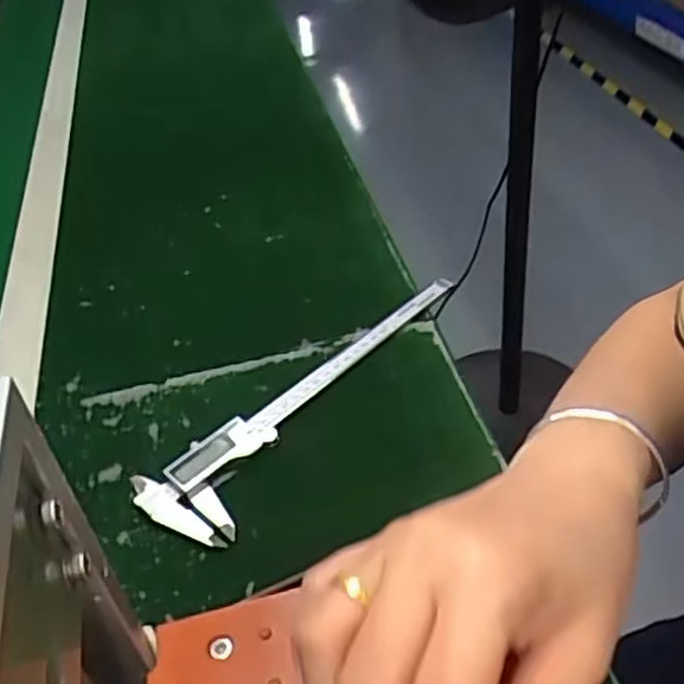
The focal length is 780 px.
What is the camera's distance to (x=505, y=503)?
0.234 m

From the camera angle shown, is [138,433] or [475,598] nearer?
[475,598]

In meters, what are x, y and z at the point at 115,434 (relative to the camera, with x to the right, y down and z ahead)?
(-0.153, 0.063, 0.530)

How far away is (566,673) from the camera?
8.60 inches

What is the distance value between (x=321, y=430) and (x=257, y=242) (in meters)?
0.244

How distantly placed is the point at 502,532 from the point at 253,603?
11.8 cm

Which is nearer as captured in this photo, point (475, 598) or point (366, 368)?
point (475, 598)

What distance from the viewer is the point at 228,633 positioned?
0.290 m

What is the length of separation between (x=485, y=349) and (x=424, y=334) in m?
0.997

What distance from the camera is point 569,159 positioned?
1.317 metres

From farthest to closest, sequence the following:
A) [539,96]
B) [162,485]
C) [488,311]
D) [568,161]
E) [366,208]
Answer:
[488,311] > [568,161] > [539,96] > [366,208] > [162,485]

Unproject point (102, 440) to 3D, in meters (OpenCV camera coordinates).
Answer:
(-0.161, 0.066, 0.526)

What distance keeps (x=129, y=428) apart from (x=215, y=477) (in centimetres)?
8.9

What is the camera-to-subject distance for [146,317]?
645 mm

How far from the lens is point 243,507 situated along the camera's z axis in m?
0.465

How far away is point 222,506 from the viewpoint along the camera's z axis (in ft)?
1.527

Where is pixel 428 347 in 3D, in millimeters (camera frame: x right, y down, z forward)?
(63, 4, 563)

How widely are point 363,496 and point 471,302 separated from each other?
101.3cm

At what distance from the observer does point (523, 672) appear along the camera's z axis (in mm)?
219

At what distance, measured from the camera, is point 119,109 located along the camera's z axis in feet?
4.521

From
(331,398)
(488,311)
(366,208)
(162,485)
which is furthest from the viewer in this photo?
(488,311)

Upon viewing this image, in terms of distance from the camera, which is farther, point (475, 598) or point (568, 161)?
point (568, 161)

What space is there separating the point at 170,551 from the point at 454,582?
0.920 feet
